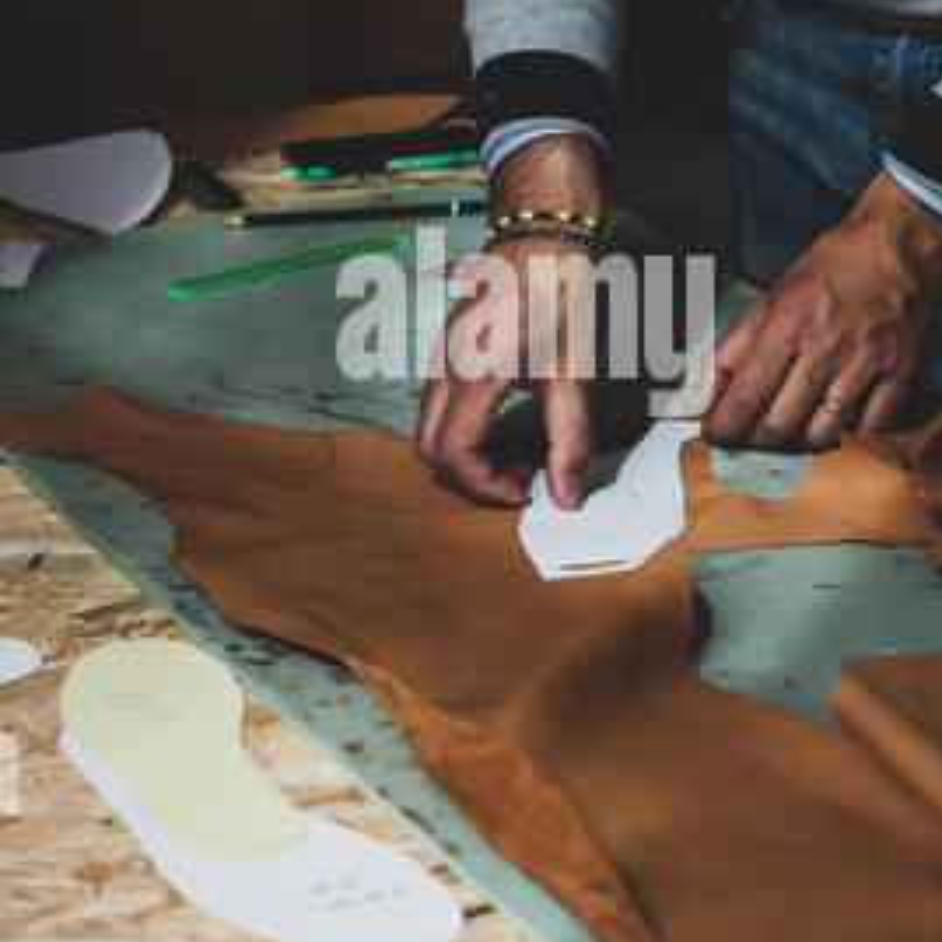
(1) Which is further into the scene, the dark shirt cuff at (544,92) or the white paper pattern template at (614,509)?
Solution: The dark shirt cuff is the farther one.
(2) Give me a length estimate for the dark shirt cuff at (544,92).
Solution: It's about 0.09 meters long.
(3) What is the maximum extent of the beaded bracelet at (551,232)?
Solution: close to 0.07 meters
